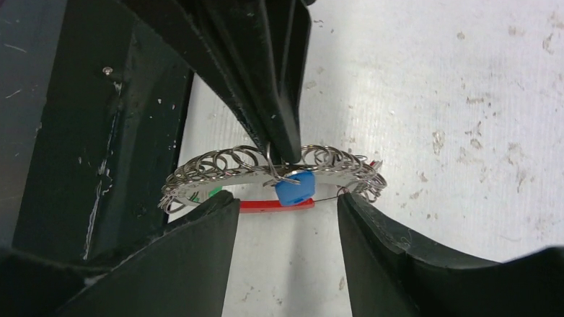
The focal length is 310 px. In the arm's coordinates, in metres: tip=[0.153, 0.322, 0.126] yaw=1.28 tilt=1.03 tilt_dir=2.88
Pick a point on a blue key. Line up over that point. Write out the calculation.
Blue key: at (293, 194)
Going straight down, the gripper lands at: (288, 200)
Offset right in the image: about 0.003 m
Offset up in the image: about 0.004 m
Image right, in the arm's axes = (cos(yaw), sin(yaw)) = (cos(1.28), sin(1.28)) = (0.287, 0.958)
Image up, in the arm's axes = (-sin(yaw), cos(yaw)) = (-0.958, 0.287)
Move = offset right * image right + offset up * image up = 0.003 * (0.287, 0.958) + 0.004 * (-0.958, 0.287) = (-0.003, 0.004) m
Target = tip + move = (0.153, 0.322) + (-0.003, 0.004) = (0.150, 0.326) m
Length of the move = sqrt((-0.003)^2 + 0.004^2) = 0.005 m
Lined up before moving (within 0.02 m)? 0.005 < 0.02, so yes
